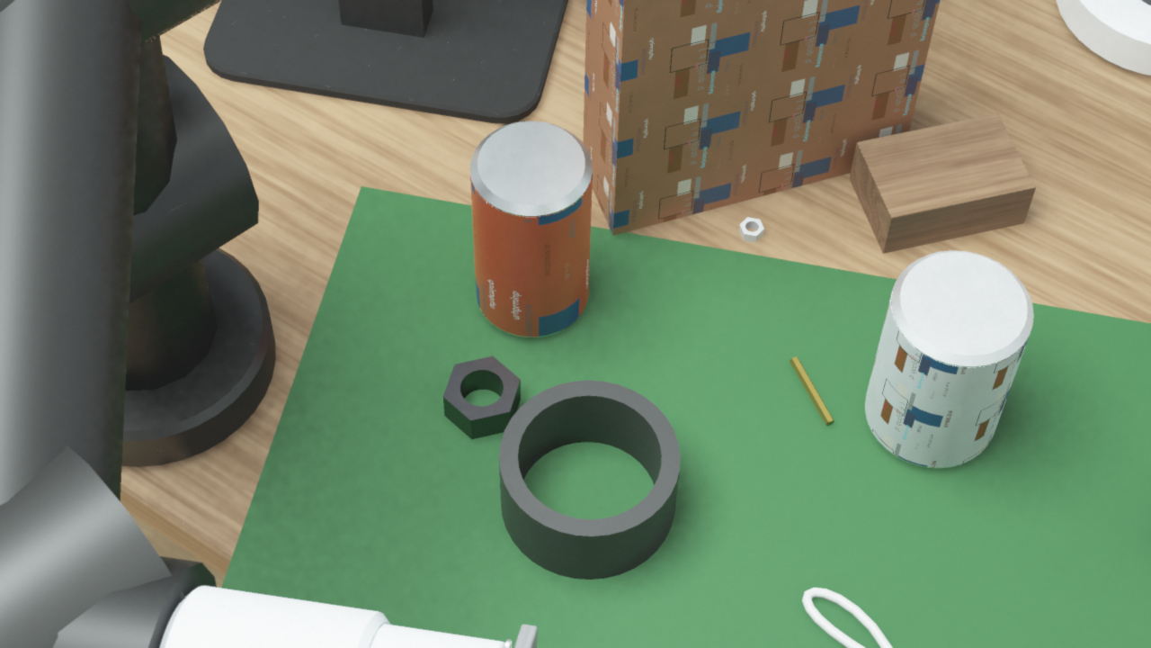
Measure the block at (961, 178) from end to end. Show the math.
True size ≈ 9.9 cm
Opposite edges: (859, 200), (1023, 165)
Size in the image = sqrt((1023 - 859)^2 + (200 - 165)^2) = 168 px
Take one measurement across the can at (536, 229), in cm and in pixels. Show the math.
True size ≈ 6.4 cm
Opposite edges: (473, 229), (590, 229)
Size in the image = 590 - 473 = 117 px
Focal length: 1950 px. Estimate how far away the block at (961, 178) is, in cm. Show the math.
Distance = focal length * true size / size in the image = 1950 * 9.9 / 168 = 114.9 cm
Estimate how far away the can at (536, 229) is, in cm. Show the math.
Distance = focal length * true size / size in the image = 1950 * 6.4 / 117 = 106.7 cm
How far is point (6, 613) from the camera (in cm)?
67.1
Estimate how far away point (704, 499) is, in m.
1.07
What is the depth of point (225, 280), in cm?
110.9
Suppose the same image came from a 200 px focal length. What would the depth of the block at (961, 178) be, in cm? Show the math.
Distance = focal length * true size / size in the image = 200 * 9.9 / 168 = 11.8 cm
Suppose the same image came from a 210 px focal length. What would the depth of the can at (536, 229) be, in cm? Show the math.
Distance = focal length * true size / size in the image = 210 * 6.4 / 117 = 11.5 cm
